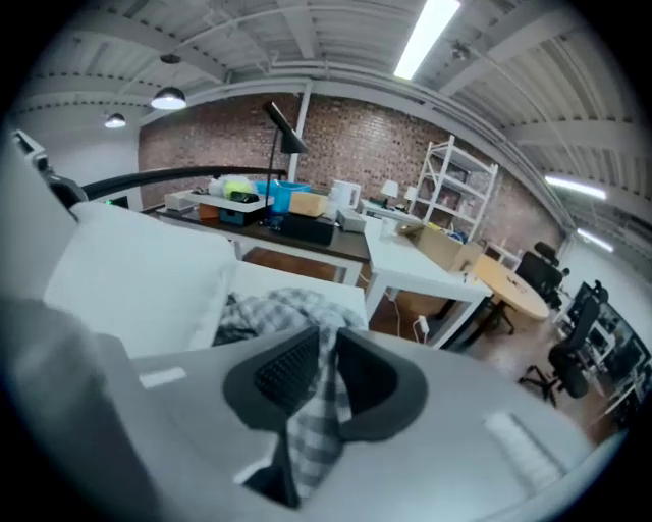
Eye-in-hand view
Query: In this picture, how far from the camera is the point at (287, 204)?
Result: 33.0 inches
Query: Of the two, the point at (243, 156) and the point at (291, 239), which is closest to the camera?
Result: the point at (291, 239)
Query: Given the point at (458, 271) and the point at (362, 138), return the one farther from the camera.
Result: the point at (362, 138)
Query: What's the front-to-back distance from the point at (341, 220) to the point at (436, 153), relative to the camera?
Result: 44.4 inches
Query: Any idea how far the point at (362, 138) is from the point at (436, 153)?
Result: 49.4 inches
